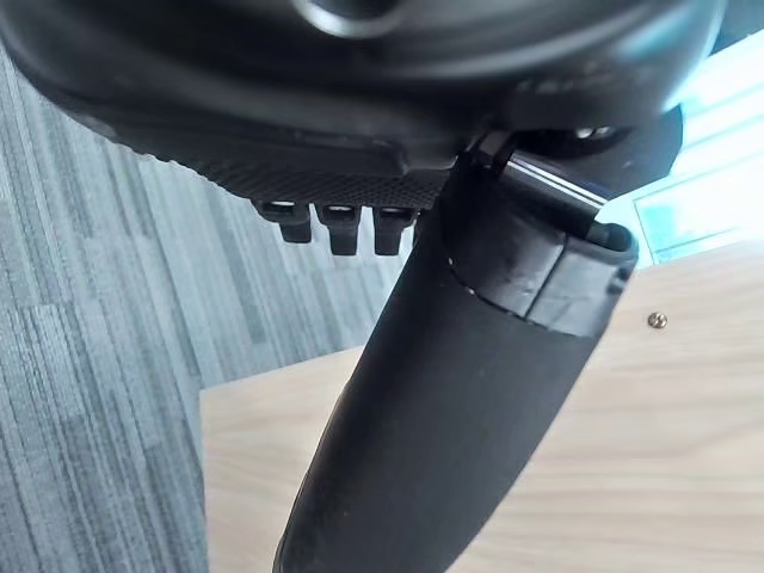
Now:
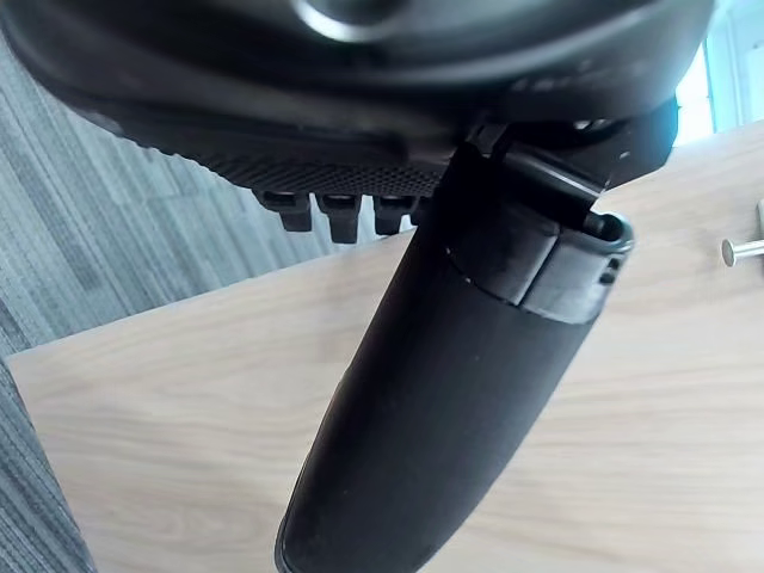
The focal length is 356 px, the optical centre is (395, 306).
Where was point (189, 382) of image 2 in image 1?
hidden
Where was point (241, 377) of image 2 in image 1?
hidden
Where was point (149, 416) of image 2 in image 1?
[304, 464]
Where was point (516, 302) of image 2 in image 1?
moved
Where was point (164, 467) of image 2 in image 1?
hidden
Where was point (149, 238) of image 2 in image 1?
[306, 303]
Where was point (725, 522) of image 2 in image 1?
out of view
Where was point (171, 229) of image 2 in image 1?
[323, 297]
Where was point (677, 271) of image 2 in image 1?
out of view
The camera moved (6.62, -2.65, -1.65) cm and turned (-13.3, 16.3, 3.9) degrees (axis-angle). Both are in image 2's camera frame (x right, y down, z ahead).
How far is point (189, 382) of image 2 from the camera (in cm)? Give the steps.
Same point in image 1: hidden, so can't triangulate
Depth by eye ≈ 33.7 cm
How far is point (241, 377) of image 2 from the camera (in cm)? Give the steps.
Same point in image 1: hidden, so can't triangulate
Depth by eye ≈ 30.6 cm
